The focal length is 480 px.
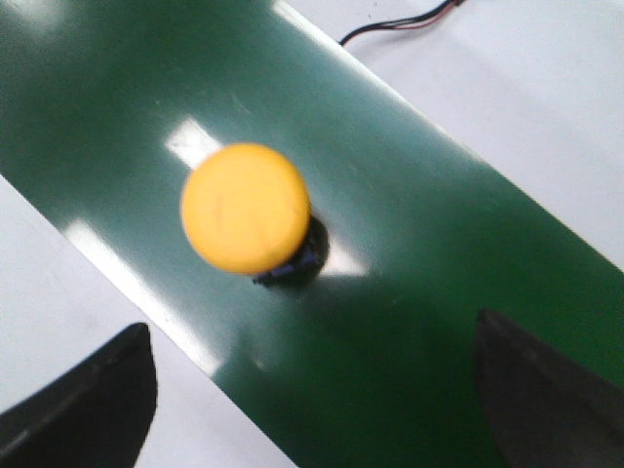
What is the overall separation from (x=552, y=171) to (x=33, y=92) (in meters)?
0.271

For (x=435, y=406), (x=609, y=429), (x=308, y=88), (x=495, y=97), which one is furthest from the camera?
(x=495, y=97)

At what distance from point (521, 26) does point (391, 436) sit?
0.239 metres

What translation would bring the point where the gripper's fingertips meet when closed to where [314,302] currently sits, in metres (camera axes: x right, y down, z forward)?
(-0.001, 0.002, 0.088)

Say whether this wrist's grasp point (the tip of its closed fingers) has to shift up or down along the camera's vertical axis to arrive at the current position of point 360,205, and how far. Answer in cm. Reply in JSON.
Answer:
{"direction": "up", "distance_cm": 4.0}

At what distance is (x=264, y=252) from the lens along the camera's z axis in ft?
0.429

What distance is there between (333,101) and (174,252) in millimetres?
98

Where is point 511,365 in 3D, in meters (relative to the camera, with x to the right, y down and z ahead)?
(0.040, 0.028, 0.097)

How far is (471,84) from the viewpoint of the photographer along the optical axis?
281 mm

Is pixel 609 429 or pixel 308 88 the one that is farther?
pixel 308 88

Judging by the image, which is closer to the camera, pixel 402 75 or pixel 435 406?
pixel 435 406

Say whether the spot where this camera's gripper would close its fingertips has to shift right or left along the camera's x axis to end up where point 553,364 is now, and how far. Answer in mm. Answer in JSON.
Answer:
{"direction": "right", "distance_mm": 43}

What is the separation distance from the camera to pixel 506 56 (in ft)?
0.926

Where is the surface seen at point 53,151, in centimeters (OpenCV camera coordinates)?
(-12.1, -3.3, 22.2)

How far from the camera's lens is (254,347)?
0.671 feet

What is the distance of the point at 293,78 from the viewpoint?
21.8 centimetres

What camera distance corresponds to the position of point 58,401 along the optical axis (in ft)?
0.263

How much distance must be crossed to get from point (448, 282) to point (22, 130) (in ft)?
0.674

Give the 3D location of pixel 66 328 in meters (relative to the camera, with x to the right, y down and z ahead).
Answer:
(-0.145, 0.061, 0.280)

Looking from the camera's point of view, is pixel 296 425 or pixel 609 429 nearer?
pixel 609 429

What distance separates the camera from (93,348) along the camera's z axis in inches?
10.95

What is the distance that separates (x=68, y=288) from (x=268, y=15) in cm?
19.2

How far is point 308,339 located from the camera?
0.666 feet

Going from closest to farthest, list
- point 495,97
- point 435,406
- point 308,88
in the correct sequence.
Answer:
point 435,406 → point 308,88 → point 495,97

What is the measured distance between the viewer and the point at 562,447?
8.0cm

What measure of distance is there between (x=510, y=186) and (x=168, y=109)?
0.156 metres

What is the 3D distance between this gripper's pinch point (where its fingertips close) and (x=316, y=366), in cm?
8.9
